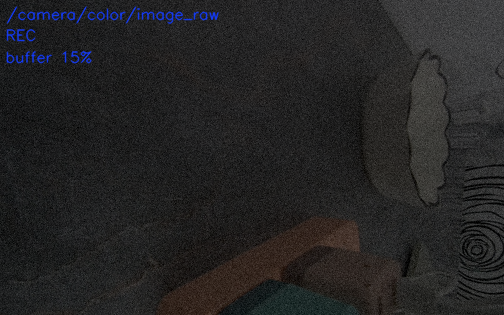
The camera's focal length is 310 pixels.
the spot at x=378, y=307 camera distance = 5.9 inches
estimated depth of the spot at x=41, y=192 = 4.2 inches
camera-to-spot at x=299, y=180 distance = 9.5 inches
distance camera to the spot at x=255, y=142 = 8.0 inches
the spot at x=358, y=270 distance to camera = 6.2 inches
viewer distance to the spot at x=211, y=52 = 7.0 inches
